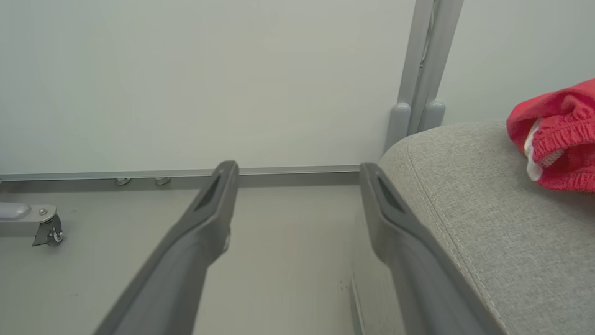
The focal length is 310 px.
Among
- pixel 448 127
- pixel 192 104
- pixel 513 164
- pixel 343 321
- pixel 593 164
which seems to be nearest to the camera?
pixel 593 164

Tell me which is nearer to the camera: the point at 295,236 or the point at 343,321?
the point at 343,321

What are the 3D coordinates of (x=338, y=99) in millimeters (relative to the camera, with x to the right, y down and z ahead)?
(79, -130, 575)

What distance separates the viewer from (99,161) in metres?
0.643

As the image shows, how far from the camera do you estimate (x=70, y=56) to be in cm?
49.8

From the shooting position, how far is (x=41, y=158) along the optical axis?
629 millimetres

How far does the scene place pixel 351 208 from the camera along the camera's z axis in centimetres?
66.9

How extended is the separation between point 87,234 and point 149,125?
0.887ft

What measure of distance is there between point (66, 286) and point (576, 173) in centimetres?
72.7

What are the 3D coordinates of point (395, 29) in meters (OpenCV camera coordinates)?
(0.165, -0.230, 0.498)

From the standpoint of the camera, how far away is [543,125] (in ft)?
0.733

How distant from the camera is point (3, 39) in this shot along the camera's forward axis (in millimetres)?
472

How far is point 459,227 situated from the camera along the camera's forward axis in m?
0.242

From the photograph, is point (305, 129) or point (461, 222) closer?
point (461, 222)

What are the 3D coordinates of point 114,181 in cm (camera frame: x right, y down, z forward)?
(-46.0, 3.7, 75.1)

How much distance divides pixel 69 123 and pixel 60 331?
1.225 ft

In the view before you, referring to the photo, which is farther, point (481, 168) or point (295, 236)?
point (295, 236)

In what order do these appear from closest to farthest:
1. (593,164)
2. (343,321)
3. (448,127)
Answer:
1. (593,164)
2. (448,127)
3. (343,321)

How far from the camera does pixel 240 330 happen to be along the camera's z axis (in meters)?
0.485

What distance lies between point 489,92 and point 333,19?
13.08 inches

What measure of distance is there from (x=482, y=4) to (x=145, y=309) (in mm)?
605

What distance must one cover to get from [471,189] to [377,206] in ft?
0.675

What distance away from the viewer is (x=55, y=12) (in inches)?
17.80
